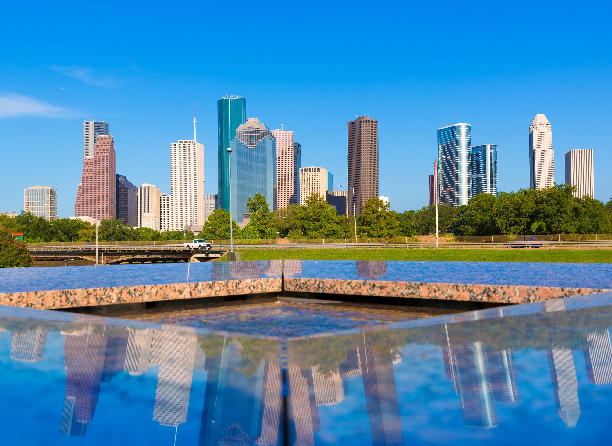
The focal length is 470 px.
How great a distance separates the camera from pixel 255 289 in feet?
17.5

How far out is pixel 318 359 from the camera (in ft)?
5.77

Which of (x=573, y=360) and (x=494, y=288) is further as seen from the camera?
(x=494, y=288)

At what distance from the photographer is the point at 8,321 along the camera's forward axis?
9.27 ft

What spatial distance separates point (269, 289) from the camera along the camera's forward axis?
17.9ft

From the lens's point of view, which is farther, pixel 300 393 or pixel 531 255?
pixel 531 255

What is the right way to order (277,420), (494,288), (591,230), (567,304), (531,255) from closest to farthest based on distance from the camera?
(277,420) → (567,304) → (494,288) → (531,255) → (591,230)

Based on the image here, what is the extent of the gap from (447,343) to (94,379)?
1404 millimetres

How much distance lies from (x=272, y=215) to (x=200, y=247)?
17.8 metres

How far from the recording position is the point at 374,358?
182cm

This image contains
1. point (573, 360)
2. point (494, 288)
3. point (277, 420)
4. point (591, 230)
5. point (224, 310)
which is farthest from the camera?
point (591, 230)

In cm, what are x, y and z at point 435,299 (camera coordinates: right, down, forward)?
(123, 72, 443)

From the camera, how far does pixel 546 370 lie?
157cm

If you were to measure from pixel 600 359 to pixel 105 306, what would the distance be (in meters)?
4.00

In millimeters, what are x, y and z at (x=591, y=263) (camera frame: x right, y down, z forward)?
(3835, 551, 6279)

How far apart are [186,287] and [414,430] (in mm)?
3964

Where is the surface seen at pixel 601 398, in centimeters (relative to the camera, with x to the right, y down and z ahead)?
(83, 49, 131)

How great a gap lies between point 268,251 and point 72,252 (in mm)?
39636

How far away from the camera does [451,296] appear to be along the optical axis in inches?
167

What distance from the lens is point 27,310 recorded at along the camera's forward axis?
331 centimetres

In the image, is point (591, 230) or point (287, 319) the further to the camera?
point (591, 230)

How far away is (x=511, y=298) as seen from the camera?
394 centimetres

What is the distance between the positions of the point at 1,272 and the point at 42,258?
73.8 m
